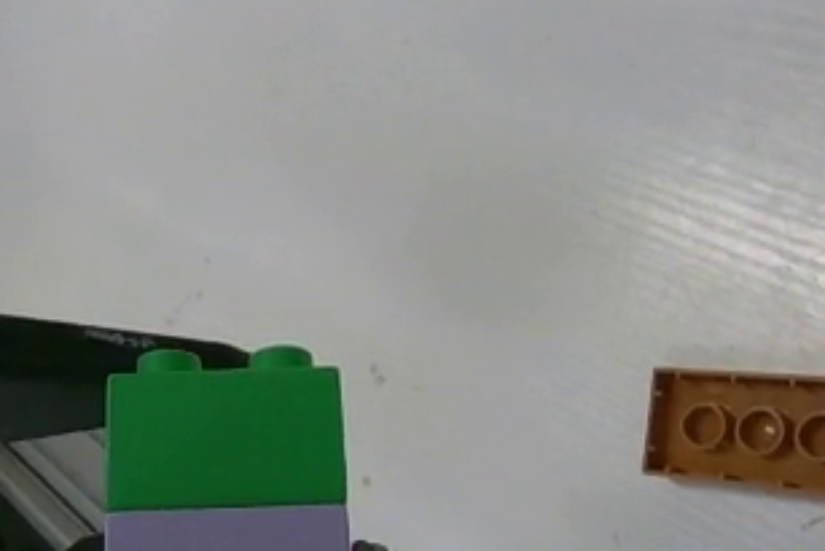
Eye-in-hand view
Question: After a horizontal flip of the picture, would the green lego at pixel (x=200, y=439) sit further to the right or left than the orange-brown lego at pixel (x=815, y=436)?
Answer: right

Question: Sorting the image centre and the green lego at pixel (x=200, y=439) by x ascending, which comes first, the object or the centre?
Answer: the object

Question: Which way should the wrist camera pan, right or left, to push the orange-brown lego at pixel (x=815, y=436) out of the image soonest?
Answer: left

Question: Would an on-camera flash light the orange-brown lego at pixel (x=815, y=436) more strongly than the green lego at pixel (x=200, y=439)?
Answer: no

